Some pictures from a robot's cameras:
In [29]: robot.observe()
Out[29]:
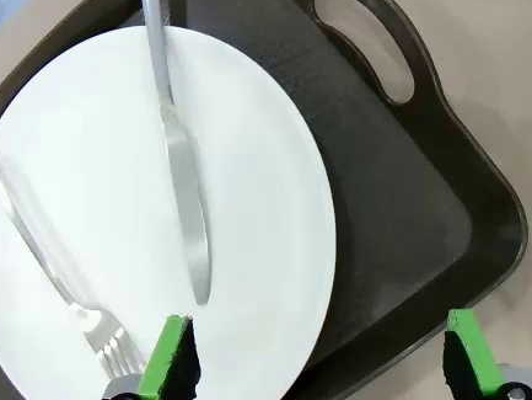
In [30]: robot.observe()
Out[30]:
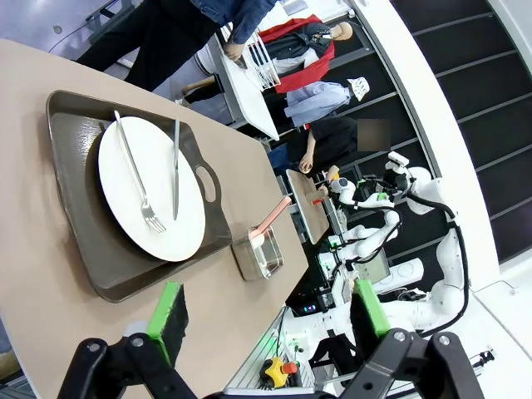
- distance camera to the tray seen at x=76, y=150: 35.7 centimetres
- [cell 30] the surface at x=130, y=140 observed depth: 45.6 centimetres
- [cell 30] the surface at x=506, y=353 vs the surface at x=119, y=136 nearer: the surface at x=119, y=136
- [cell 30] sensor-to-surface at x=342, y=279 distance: 256.1 centimetres
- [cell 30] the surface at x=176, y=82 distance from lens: 243.0 centimetres
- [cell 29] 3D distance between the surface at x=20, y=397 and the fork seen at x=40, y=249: 12.3 centimetres
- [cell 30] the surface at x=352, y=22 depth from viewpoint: 427.2 centimetres
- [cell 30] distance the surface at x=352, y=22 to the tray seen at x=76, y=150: 519.9 centimetres
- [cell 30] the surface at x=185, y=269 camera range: 50.5 centimetres
